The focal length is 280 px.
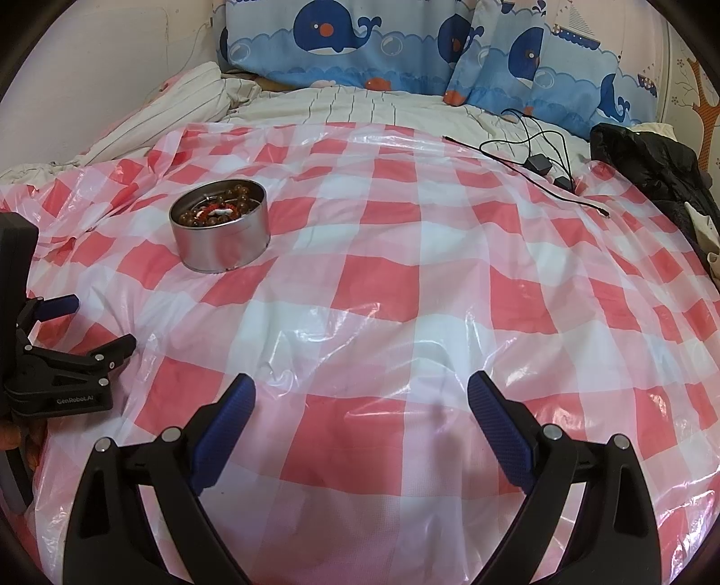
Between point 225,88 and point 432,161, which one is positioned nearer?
point 432,161

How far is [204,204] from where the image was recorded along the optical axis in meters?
0.242

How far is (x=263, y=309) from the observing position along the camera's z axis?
0.174 metres

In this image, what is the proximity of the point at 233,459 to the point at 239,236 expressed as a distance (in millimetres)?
172

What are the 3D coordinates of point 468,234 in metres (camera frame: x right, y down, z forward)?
(0.093, -0.059, 0.224)

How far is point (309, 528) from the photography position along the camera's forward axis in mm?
86

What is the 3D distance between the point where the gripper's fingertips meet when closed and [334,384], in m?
0.026

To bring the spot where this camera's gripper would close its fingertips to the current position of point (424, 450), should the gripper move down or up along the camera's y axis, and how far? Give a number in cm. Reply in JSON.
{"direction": "down", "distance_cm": 3.5}

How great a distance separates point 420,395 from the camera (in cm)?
14.1

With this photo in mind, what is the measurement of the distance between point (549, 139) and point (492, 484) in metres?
0.814

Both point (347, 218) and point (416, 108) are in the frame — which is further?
point (416, 108)

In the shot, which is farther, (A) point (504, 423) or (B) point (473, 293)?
(B) point (473, 293)

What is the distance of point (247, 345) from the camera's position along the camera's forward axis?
15.7cm

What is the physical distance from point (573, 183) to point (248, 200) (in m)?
0.627

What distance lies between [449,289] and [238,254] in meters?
0.175

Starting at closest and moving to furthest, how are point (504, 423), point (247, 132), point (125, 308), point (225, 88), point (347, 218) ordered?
point (504, 423) < point (125, 308) < point (347, 218) < point (247, 132) < point (225, 88)

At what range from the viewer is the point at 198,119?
0.507m

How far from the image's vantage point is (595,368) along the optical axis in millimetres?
128

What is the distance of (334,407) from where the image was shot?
138 millimetres

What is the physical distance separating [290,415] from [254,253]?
15.6 cm

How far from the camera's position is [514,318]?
0.172m

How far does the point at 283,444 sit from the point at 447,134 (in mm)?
625

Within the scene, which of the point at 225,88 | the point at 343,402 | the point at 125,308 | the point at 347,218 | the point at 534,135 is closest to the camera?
the point at 343,402

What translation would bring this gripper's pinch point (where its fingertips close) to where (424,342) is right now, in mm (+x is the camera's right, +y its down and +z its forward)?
(35, -13, 28)

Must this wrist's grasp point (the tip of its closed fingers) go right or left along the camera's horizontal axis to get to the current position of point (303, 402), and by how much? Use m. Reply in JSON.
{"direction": "left", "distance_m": 0.032}

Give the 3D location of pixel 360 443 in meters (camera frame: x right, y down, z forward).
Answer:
(0.000, 0.068, 0.122)

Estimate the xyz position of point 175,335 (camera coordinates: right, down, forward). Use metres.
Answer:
(-0.131, 0.024, 0.163)
